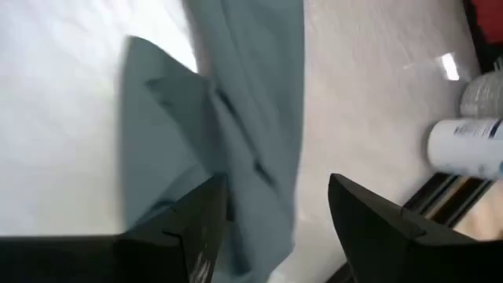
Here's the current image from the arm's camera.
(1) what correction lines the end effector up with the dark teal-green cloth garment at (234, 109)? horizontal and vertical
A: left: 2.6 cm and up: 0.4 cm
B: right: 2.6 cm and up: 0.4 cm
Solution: A
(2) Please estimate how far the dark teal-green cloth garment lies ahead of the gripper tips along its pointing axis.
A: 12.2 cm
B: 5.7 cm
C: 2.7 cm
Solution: A
